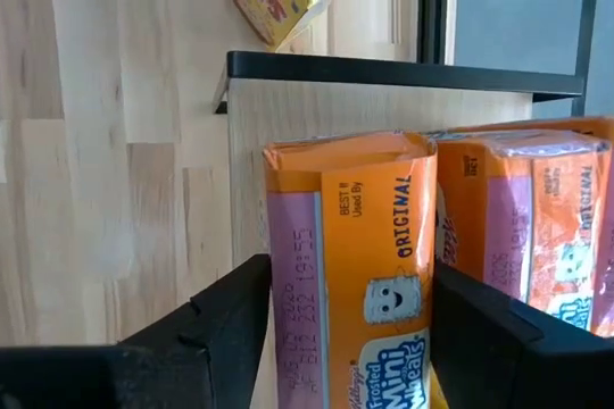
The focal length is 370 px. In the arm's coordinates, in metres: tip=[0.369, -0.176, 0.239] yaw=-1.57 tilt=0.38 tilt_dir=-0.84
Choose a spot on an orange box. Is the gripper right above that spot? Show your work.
Orange box: at (354, 260)
Going straight down, the gripper lands at: (344, 267)
Offset right in the picture ~ -0.007 m (measured in the arm's xy plane; from this camera angle, the point appears right of the landing spot)
Offset up in the picture ~ 0.009 m
Picture right, in the arm's axes = (cos(yaw), sin(yaw)) = (cos(-1.57), sin(-1.57)) = (0.001, -1.000)
Picture up, in the arm's axes = (-sin(yaw), cos(yaw)) = (1.000, 0.001)
Move = offset right * picture right + offset up * picture up = -0.007 * (0.001, -1.000) + 0.009 * (1.000, 0.001) = (0.009, 0.007) m
New position = tip + move = (0.369, -0.176) + (0.009, 0.007) = (0.378, -0.169) m
Distance to move = sqrt(0.009**2 + 0.007**2) = 0.011 m
Lined up (within 0.02 m)? 0.011 < 0.02, so yes
